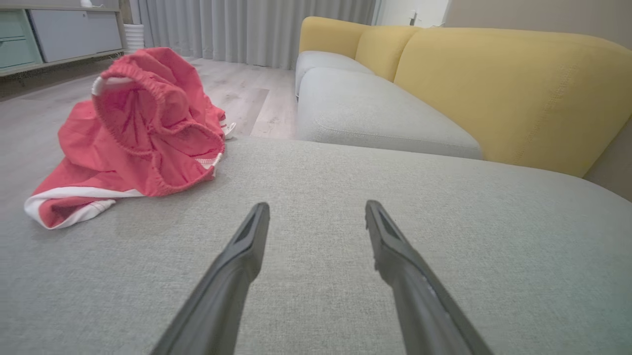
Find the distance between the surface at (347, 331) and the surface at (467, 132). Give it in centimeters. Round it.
Approx. 85 centimetres
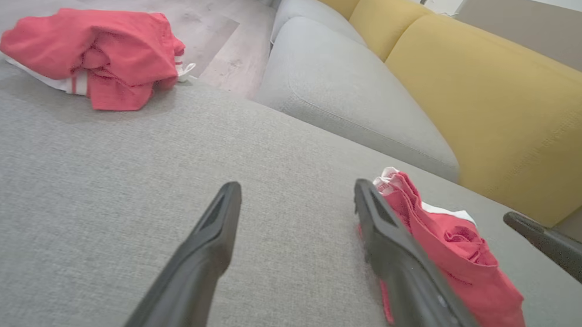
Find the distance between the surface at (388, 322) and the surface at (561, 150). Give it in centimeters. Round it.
Approx. 72 centimetres
